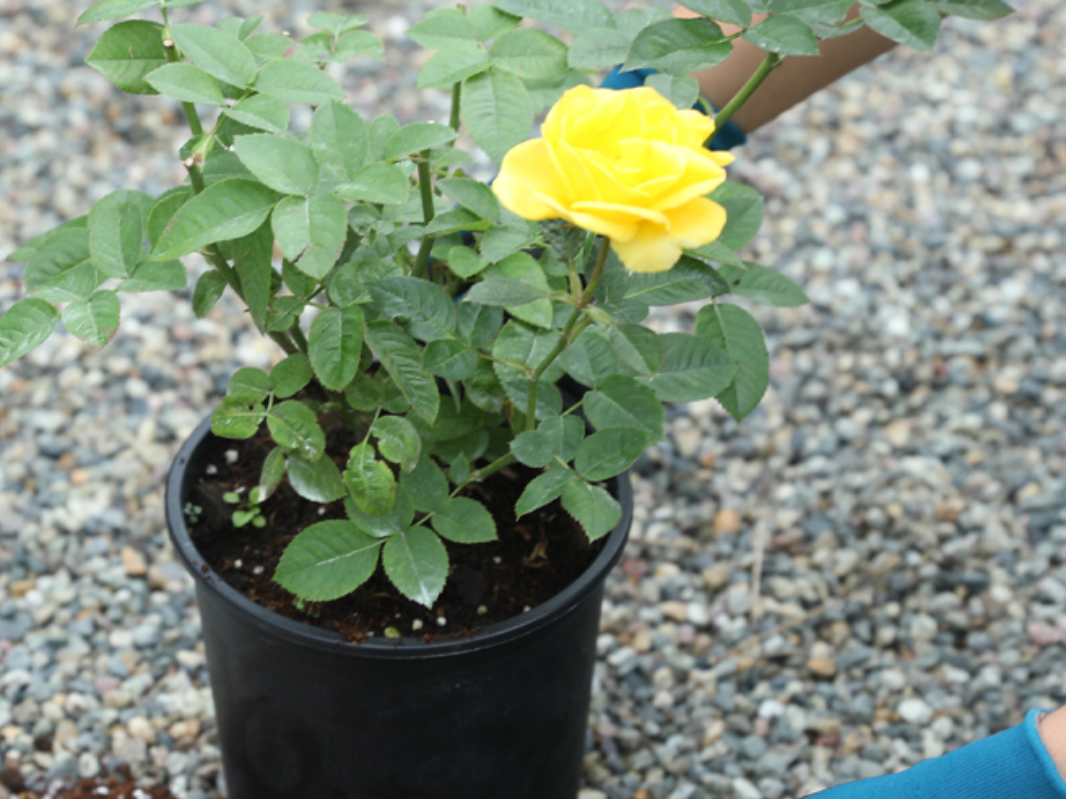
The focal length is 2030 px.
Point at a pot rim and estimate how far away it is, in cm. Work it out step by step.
Location: (379, 642)
Endpoints: (177, 557), (574, 606)
Apparent size = sqrt((574 - 177)^2 + (606 - 557)^2) = 400 px
Actual size: about 15.5 cm
Depth = focal length * actual size / apparent size = 2030 * 15.5 / 400 = 78.7 cm
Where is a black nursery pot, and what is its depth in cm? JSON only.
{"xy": [400, 742], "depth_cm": 81.1}
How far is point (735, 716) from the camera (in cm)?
102.0
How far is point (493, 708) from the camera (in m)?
0.81
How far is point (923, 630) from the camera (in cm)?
106.0
